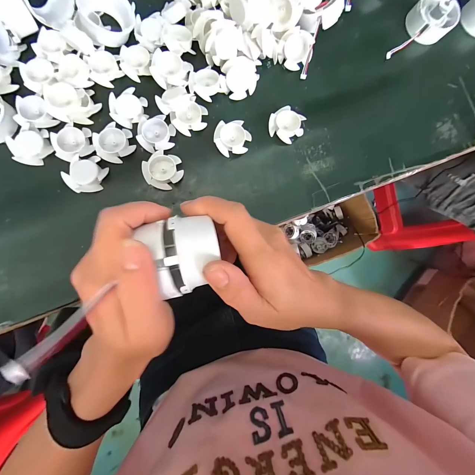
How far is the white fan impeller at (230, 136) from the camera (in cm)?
27.2
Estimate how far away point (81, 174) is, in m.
0.243
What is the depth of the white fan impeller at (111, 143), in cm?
25.9
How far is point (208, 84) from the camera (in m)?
0.265
